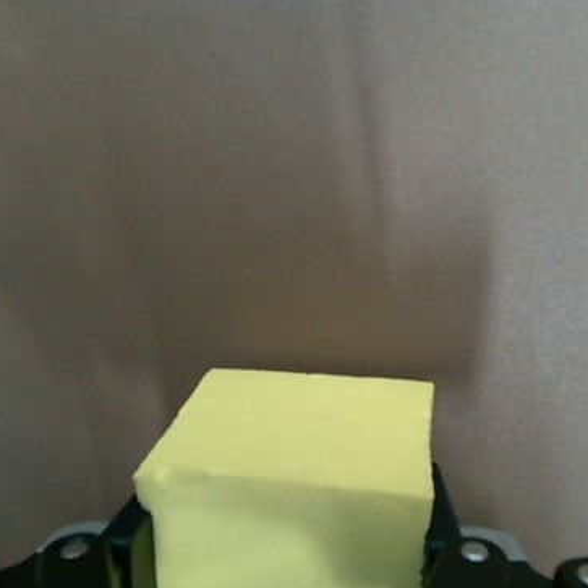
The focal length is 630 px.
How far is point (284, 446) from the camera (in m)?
0.138
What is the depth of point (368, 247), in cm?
17.4
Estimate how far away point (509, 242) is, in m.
0.169
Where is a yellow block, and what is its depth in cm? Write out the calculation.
Position in the image: (287, 483)
Edges: (153, 513), (430, 513)
Size in pixels = 430 - 153 = 277 px
Actual size ≈ 5.6 cm
Distance from the camera = focal length * actual size / size in pixels = 630 * 5.6 / 277 = 12.7 cm
